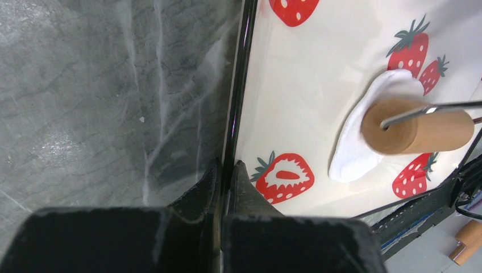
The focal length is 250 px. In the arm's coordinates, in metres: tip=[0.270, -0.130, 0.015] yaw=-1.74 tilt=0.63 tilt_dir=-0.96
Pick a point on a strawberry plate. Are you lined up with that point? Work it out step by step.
Strawberry plate: at (327, 44)
Going straight down, the gripper lands at: (225, 161)
Offset right in the picture ≈ 0.067 m
Offset up in the picture ≈ 0.067 m
Picture right, in the arm's axes = (cos(yaw), sin(yaw)) = (cos(-1.74), sin(-1.74)) = (-0.168, -0.986)
Picture up, in the arm's axes = (-sin(yaw), cos(yaw)) = (0.986, -0.168)
Move = offset right * picture right + offset up * picture up = 0.067 * (-0.168, -0.986) + 0.067 * (0.986, -0.168) = (0.055, -0.077) m
Target = tip + move = (0.270, -0.130) + (0.055, -0.077) = (0.325, -0.207) m
Distance to move = sqrt(0.055^2 + (-0.077)^2) = 0.095 m
Lined up (within 0.02 m)? 0.095 >= 0.02, so no
